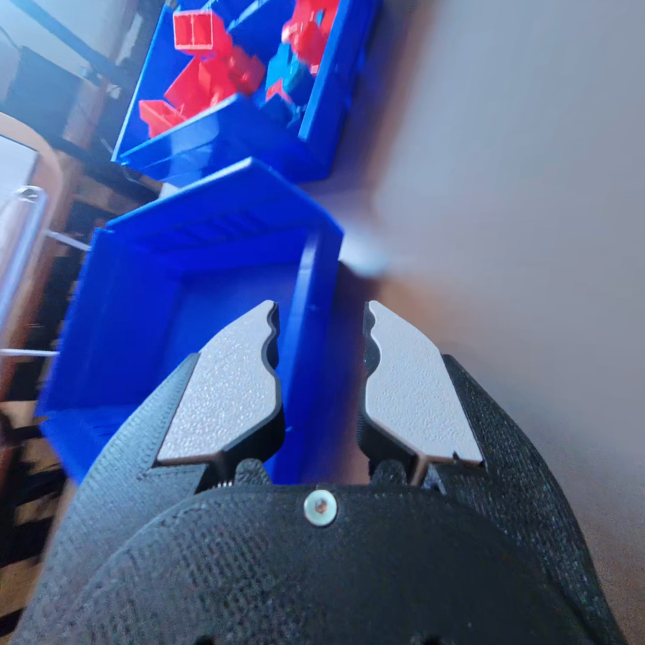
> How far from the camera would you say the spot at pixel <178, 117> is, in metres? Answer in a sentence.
The range from the camera to the spot at pixel <178, 117> is 0.334 m.
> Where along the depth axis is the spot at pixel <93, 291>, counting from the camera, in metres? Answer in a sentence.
In camera coordinates, the spot at pixel <93, 291> has a depth of 0.305 m.
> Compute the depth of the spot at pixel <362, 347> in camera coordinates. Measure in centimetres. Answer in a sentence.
The distance from the camera to the spot at pixel <362, 347> is 20.0 cm.
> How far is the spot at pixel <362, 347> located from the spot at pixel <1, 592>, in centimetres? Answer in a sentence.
Taking depth into account, the spot at pixel <362, 347> and the spot at pixel <1, 592> are 387.4 cm apart.
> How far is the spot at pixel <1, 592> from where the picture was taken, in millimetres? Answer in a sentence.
From the lens, the spot at pixel <1, 592> is about 2151 mm away.
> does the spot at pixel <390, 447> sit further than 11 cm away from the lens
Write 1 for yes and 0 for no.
0
